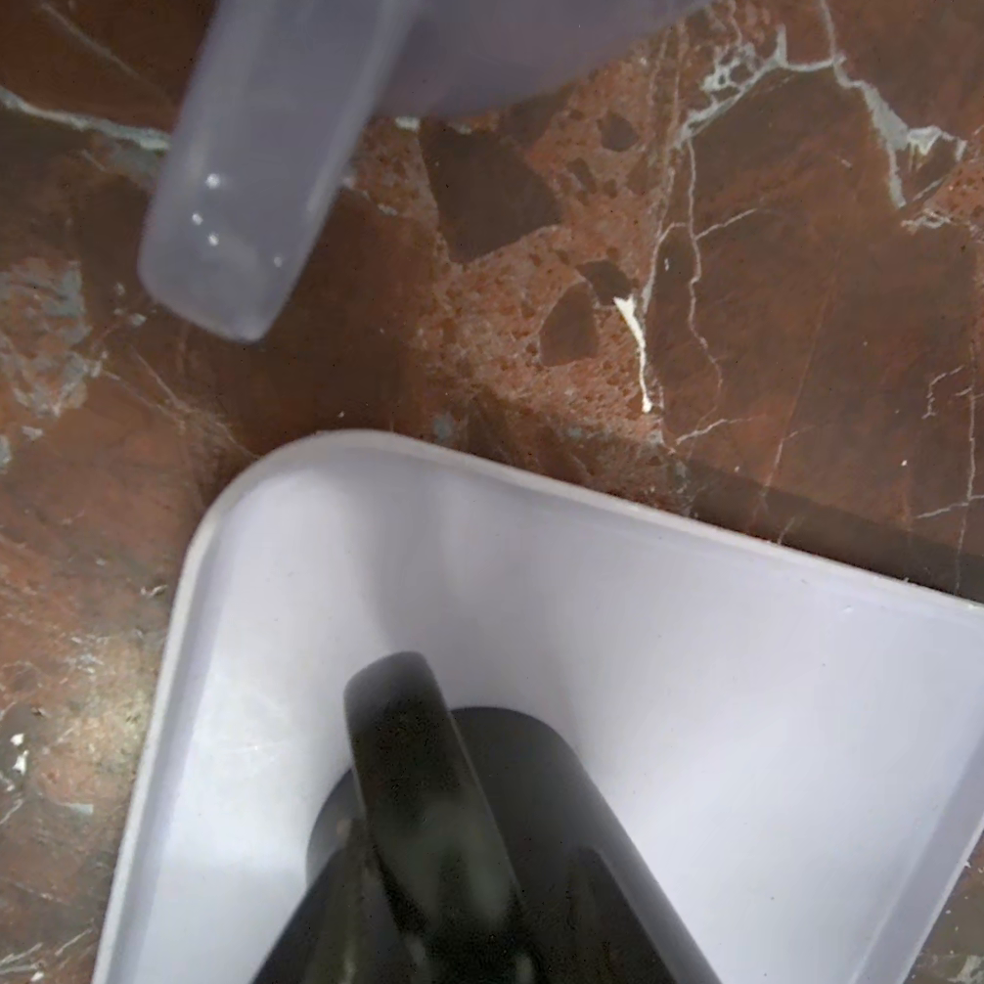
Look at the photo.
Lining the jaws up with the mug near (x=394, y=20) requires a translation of 0.6 centimeters to the left and 9.8 centimeters up.
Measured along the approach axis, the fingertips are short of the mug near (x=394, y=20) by 0.9 centimeters.
